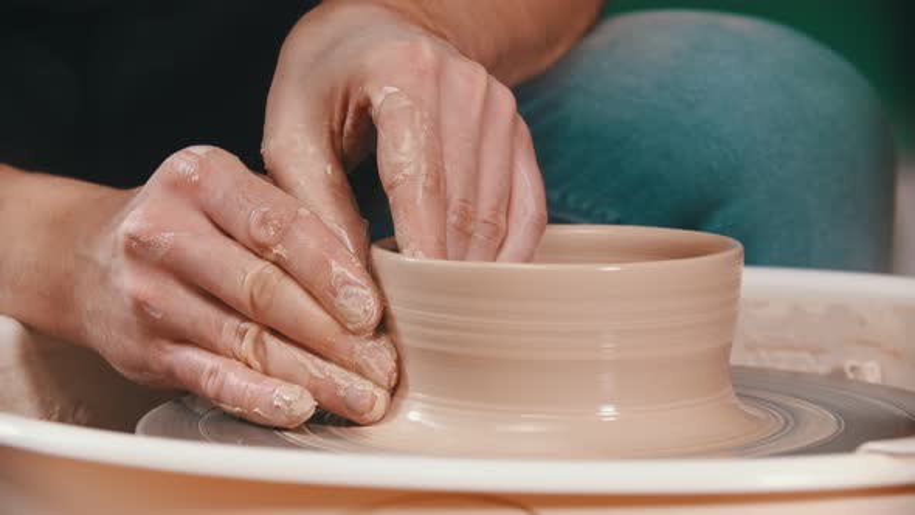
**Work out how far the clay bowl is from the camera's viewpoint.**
794 mm from the camera.

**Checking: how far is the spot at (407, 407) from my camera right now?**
It's 836 mm away.

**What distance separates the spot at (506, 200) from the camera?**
Estimated at 887 mm.

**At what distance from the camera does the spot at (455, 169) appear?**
About 860 mm.

